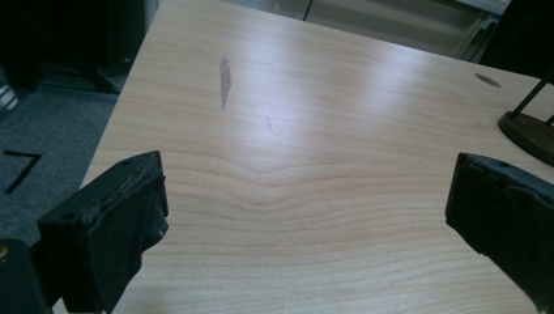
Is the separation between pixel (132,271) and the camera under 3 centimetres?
no
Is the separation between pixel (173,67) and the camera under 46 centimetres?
yes
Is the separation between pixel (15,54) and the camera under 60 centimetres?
no
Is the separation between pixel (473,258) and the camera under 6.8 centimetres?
no
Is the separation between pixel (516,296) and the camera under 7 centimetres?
no
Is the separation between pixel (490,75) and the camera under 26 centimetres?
no
